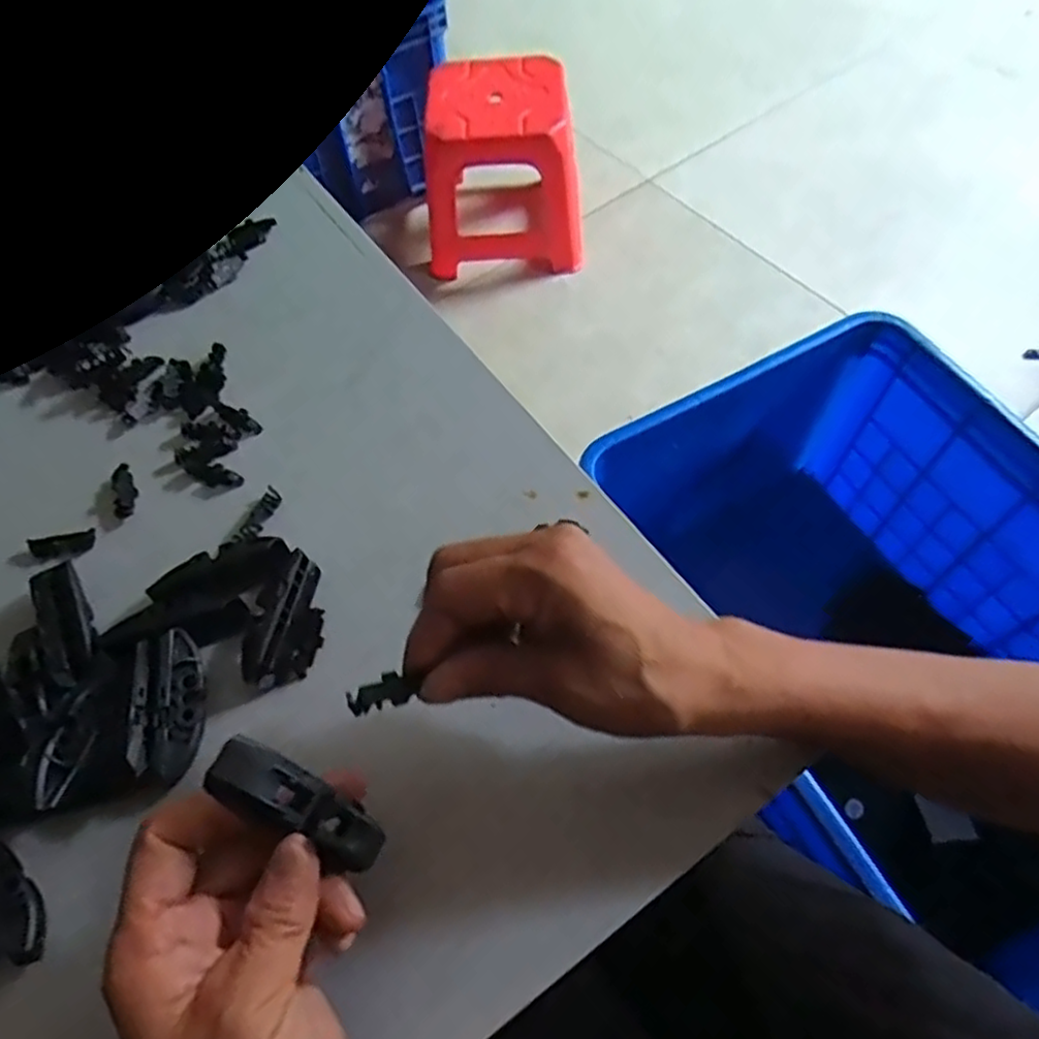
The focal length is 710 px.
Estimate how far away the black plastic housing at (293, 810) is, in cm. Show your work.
Edge pixels: (216, 756), (376, 859)
Physical size ≈ 6.6 cm
Size in the image = √((376 − 216)² + (859 − 756)²) = 190 px
Distance = focal length × physical size ÷ size in the image = 710 × 6.6 ÷ 190 = 24.7 cm
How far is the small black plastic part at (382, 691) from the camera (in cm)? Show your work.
Edge pixels: (346, 701), (417, 684)
Physical size ≈ 2.7 cm
Size in the image = √((417 − 346)² + (701 − 684)²) = 73 px
Distance = focal length × physical size ÷ size in the image = 710 × 2.7 ÷ 73 = 26.3 cm
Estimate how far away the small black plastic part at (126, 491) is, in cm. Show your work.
Edge pixels: (121, 463), (127, 518)
Physical size ≈ 3.2 cm
Size in the image = √((127 − 121)² + (518 − 463)²) = 55 px
Distance = focal length × physical size ÷ size in the image = 710 × 3.2 ÷ 55 = 41.3 cm
